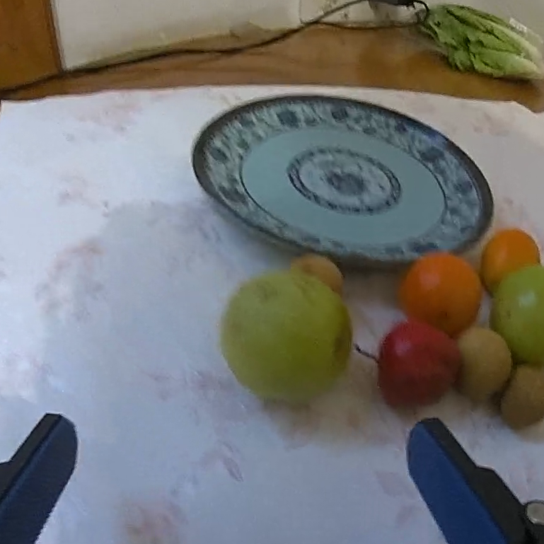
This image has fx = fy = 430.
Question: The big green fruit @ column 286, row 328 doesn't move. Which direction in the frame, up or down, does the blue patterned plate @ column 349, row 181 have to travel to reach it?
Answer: down

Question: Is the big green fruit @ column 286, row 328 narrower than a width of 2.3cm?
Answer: no

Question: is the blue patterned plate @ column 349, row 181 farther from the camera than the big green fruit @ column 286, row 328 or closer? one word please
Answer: farther

